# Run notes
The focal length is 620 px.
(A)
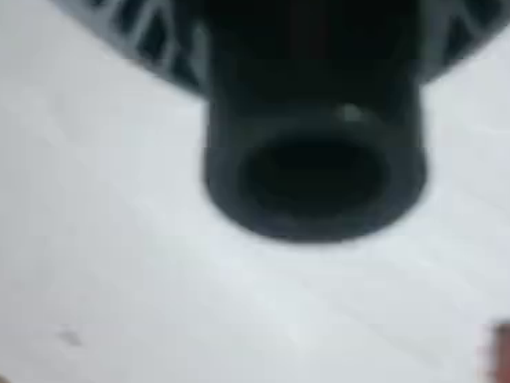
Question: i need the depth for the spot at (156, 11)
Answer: The depth is 8 cm.

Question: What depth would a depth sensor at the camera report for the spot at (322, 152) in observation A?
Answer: Roughly 9 cm.

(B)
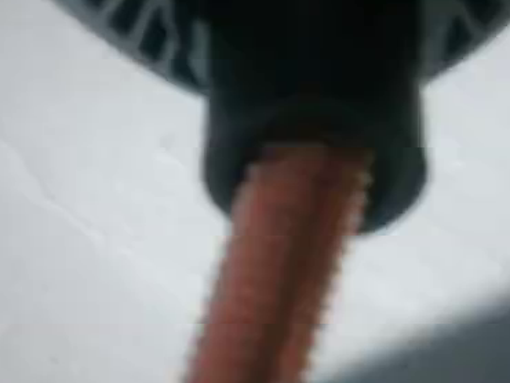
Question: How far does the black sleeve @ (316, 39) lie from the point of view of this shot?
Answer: 5 cm from the camera.

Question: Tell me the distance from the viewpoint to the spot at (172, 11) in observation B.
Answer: Close to 6 cm.

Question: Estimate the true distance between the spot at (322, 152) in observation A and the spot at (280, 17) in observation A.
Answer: Roughly 2 cm in a straight line.

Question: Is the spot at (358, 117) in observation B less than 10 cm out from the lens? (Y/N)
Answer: Y

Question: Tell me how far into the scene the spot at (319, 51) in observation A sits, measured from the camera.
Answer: About 7 cm from the camera.

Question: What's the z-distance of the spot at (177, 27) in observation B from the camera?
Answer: Somewhere near 6 cm.

